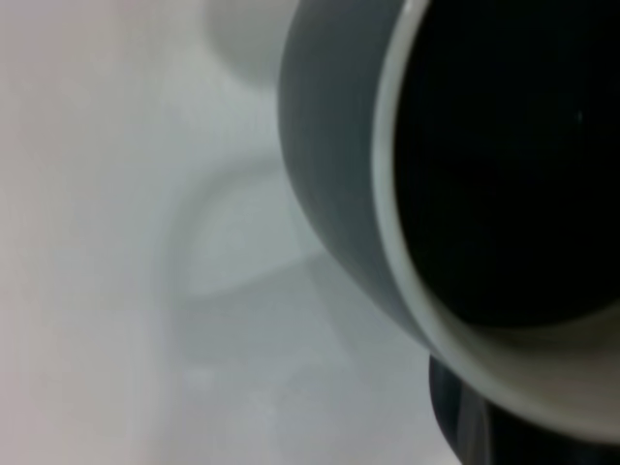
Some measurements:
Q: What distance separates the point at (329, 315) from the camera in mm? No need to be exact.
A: The point at (329, 315) sits about 186 millimetres away.
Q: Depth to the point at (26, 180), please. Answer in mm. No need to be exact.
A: The camera is 164 millimetres from the point at (26, 180).
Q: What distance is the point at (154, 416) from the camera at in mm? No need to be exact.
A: Somewhere near 187 millimetres.
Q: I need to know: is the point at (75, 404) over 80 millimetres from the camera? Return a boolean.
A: true
